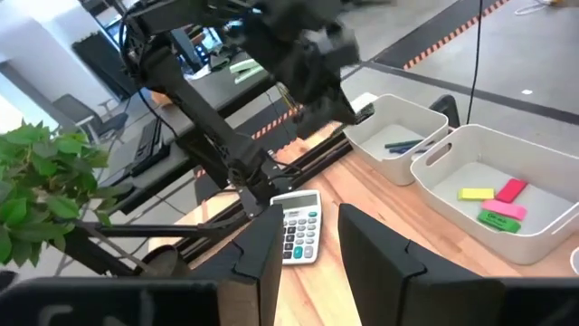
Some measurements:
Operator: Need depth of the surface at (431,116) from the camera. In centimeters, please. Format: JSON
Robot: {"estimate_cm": 56.1}
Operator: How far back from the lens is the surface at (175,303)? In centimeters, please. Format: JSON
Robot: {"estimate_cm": 3.5}
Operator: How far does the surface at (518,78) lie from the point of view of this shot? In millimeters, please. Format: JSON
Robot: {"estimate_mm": 1841}
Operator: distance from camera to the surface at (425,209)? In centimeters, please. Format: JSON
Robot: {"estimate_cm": 50.3}
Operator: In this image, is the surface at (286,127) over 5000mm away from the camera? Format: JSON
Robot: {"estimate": false}
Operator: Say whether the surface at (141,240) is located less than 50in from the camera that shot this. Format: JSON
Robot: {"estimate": true}
